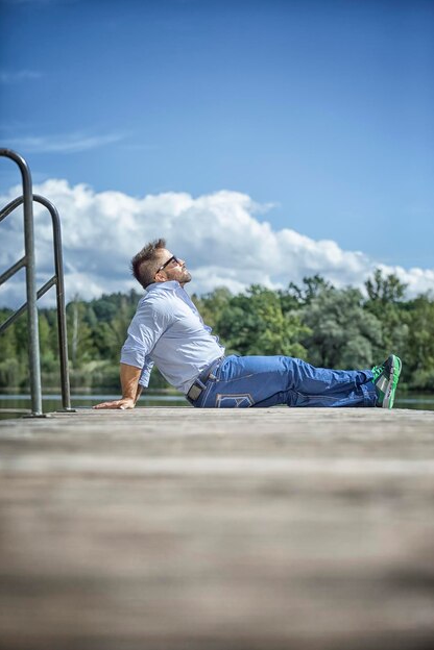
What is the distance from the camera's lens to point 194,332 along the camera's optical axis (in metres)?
3.78

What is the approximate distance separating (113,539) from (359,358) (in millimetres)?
38172

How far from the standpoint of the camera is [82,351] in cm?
4749

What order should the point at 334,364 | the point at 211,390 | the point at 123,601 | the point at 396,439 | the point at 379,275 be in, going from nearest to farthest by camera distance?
the point at 123,601 < the point at 396,439 < the point at 211,390 < the point at 334,364 < the point at 379,275

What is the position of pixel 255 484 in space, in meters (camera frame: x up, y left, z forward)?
(-0.11, -0.03, 0.56)

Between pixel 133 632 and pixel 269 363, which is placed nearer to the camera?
pixel 133 632

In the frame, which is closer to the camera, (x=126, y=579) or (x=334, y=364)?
(x=126, y=579)

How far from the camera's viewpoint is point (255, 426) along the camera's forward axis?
1293 millimetres

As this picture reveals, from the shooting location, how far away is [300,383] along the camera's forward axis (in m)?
3.86

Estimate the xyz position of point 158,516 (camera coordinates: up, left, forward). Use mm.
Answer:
(-128, 39, 541)

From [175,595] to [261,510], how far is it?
77mm

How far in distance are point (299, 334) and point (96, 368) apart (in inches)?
489

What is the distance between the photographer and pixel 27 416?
6.04ft

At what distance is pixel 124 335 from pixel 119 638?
4455 cm

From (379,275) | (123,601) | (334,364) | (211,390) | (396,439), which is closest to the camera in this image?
(123,601)

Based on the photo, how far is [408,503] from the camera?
0.55 meters

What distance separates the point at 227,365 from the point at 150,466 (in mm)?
3158

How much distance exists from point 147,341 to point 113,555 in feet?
9.99

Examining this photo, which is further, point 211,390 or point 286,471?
point 211,390

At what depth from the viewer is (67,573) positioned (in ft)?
1.71

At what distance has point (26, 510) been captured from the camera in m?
0.56

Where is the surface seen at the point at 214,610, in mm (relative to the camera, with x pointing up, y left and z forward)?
(-182, 2, 513)

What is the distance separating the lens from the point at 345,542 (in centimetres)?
53
